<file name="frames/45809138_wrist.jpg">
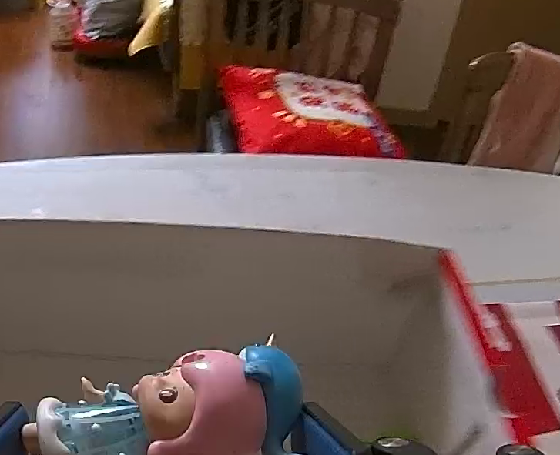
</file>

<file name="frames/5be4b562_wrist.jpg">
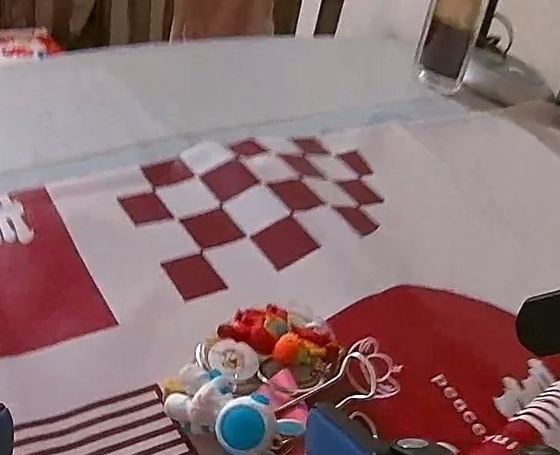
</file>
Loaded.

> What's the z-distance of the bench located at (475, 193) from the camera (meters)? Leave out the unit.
0.470
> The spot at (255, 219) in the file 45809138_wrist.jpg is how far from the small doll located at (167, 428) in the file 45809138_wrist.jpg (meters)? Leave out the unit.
0.369
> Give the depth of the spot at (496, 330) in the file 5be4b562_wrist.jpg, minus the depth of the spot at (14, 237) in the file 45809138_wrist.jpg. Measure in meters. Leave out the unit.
0.059
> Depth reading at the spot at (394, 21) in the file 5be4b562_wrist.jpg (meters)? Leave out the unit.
1.099
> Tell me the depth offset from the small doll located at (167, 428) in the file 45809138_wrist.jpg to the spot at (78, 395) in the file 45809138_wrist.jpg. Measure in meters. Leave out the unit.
0.192
